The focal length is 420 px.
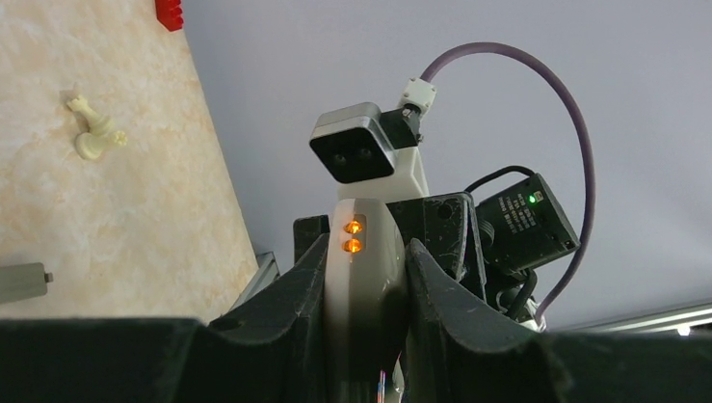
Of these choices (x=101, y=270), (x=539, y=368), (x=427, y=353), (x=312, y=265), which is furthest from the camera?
(x=101, y=270)

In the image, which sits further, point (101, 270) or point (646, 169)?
point (646, 169)

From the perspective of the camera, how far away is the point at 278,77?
0.71 metres

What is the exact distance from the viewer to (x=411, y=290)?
0.10 m

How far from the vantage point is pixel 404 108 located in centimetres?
24.8

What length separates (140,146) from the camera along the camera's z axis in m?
0.47

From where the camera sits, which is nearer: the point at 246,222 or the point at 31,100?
the point at 31,100

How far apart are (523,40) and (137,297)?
659 millimetres

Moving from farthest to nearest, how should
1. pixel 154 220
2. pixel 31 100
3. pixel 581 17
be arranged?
pixel 581 17
pixel 154 220
pixel 31 100

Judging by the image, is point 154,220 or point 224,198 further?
point 224,198

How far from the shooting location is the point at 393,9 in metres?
0.67

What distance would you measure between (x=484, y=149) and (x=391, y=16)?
10.76 inches

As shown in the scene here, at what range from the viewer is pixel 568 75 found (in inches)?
26.76

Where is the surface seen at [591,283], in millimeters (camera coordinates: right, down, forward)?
(450, 158, 780)

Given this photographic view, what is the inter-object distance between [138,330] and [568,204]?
0.82 m

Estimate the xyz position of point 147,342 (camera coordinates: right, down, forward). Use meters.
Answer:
(-0.017, 0.011, 0.034)

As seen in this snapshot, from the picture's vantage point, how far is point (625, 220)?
2.432 feet

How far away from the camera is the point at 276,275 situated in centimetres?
80.3

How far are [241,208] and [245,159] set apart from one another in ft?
0.30

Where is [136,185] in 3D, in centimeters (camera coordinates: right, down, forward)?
(-23.3, -1.7, 44.7)

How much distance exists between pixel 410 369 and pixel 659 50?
794 mm

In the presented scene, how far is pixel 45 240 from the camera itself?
32.3cm

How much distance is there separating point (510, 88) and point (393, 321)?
2.211 ft
